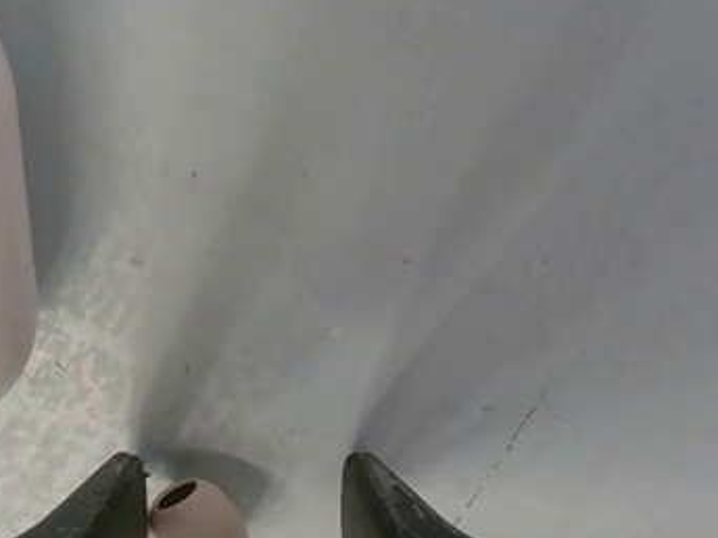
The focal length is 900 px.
Operator: Check which of the point at (213, 17) and the point at (558, 370) is farther from the camera.
Robot: The point at (558, 370)
Operator: Check which of the point at (314, 326) and the point at (489, 3) is farther from the camera.
Robot: The point at (314, 326)
Operator: Estimate the true distance between the point at (213, 17) and the point at (489, 3). Don't use digits.
Robot: Three centimetres
